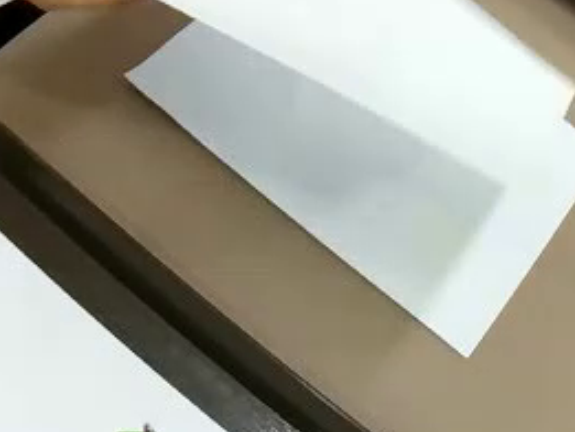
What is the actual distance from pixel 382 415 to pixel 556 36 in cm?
35.4

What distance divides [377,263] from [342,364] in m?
0.07

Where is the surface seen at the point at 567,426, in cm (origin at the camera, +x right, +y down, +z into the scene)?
(17.9, 13.7, 47.9)

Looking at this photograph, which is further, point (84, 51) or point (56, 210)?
point (84, 51)

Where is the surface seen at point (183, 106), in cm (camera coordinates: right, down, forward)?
(-7.1, -7.4, 53.4)

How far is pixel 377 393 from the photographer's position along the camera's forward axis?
1.547ft

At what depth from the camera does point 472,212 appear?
1.757ft

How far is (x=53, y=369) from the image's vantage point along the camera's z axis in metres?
0.44

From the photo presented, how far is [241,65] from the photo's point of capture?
0.56m

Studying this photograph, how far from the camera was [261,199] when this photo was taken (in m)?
0.52

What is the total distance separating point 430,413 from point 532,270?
0.13m

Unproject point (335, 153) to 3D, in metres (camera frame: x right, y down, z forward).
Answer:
(0.033, -0.043, 0.538)

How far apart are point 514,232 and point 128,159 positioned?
266mm

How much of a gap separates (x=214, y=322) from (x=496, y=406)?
7.28 inches

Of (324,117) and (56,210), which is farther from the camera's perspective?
(324,117)

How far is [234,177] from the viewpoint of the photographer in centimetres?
51.8

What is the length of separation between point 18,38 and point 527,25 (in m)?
0.40

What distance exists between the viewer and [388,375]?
1.564 ft

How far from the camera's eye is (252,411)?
45.2 cm

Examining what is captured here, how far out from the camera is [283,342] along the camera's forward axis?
0.47m
